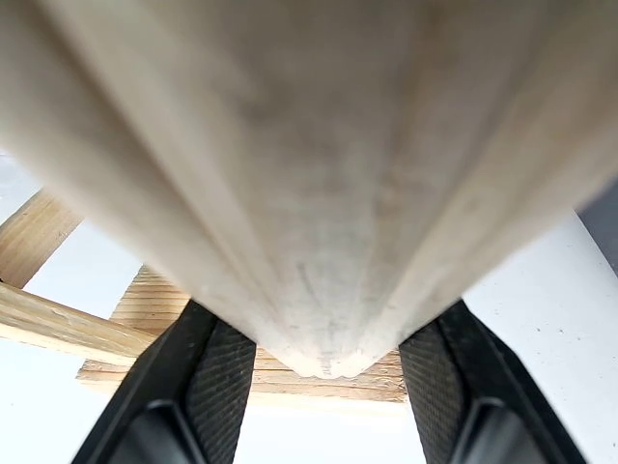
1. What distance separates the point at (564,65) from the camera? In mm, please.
32 millimetres
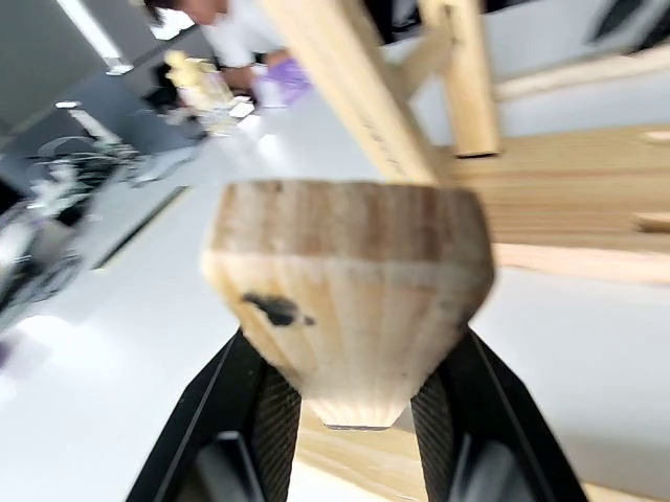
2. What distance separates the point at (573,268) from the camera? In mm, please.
203 millimetres
